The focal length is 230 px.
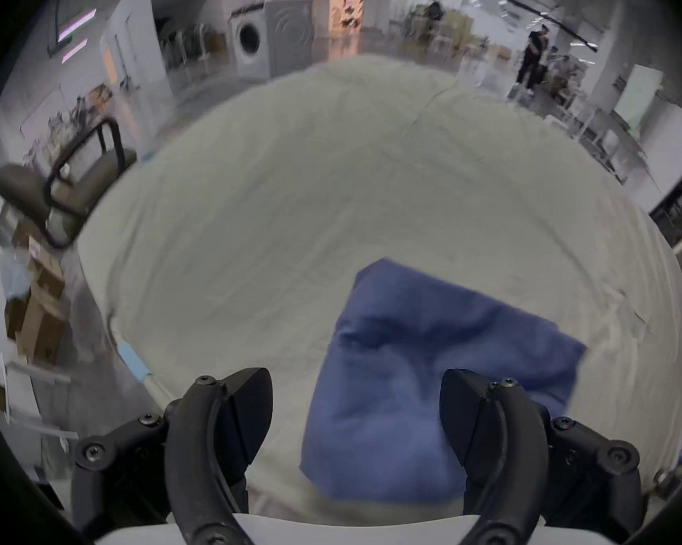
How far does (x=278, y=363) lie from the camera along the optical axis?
177 millimetres

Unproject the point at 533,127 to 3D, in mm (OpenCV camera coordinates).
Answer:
(565, -434, 421)

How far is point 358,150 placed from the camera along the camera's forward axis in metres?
0.293

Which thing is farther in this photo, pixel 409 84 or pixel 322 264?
pixel 409 84

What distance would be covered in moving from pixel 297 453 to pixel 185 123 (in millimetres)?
2349

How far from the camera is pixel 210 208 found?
25.3cm

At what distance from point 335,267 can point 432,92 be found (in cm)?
56.3

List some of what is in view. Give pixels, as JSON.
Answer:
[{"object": "dark chair", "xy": [68, 184]}, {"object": "short-sleeved shirt", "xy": [423, 380]}]

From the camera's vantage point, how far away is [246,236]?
0.231 m

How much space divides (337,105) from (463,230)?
1.119ft

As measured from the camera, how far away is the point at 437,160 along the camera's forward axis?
0.285m

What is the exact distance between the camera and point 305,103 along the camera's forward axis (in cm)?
37.7

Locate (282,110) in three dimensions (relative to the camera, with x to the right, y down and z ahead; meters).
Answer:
(-0.120, -0.314, 0.365)

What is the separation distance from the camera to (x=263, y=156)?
29.2cm

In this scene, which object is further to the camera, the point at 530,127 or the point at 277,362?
the point at 530,127

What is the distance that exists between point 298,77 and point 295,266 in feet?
1.972

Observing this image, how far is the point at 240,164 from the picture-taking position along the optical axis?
0.289 meters

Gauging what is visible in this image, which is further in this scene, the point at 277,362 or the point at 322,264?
the point at 322,264
